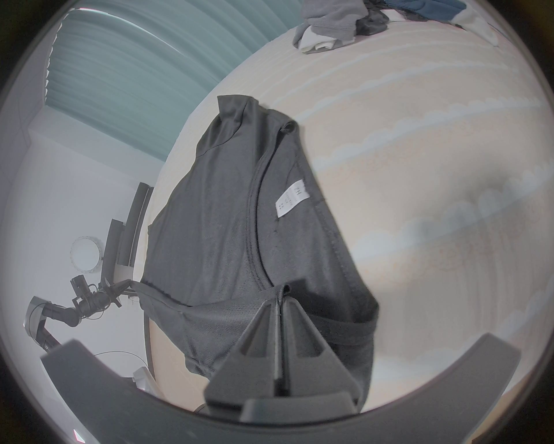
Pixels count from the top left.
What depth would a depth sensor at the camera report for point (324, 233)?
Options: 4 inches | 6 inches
4 inches
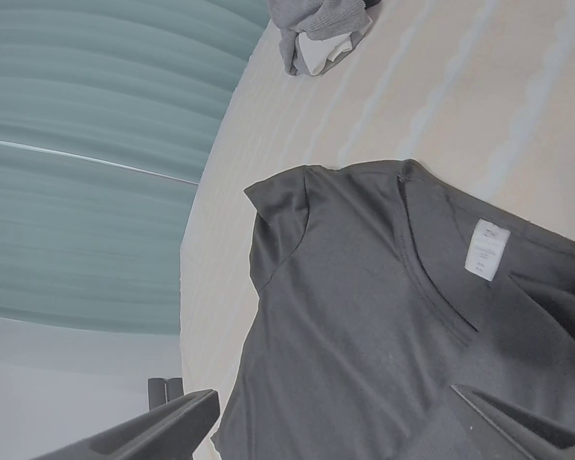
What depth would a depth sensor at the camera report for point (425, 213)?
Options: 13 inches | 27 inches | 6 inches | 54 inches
6 inches
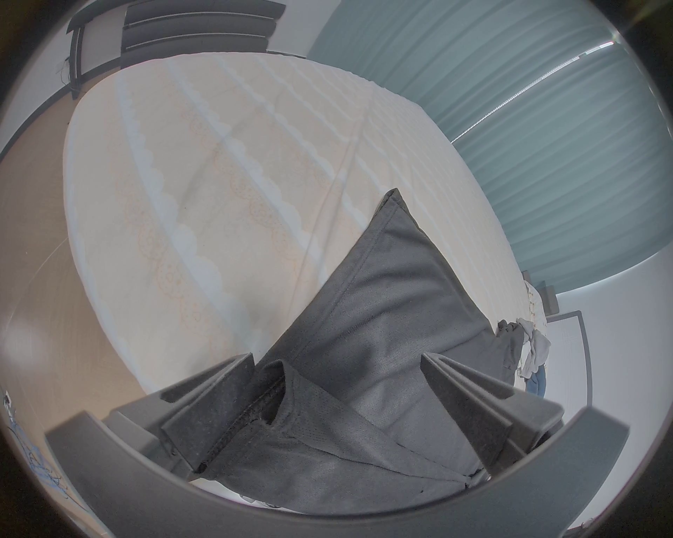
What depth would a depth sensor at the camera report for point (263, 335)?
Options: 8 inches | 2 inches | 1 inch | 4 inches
4 inches
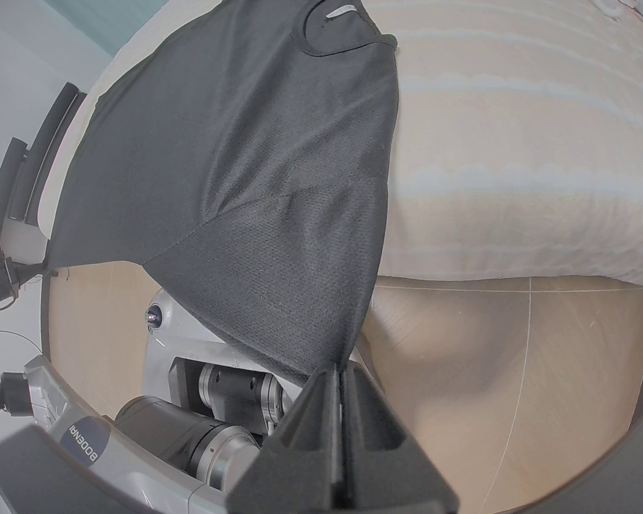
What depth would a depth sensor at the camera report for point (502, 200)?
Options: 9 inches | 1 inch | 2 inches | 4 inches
4 inches
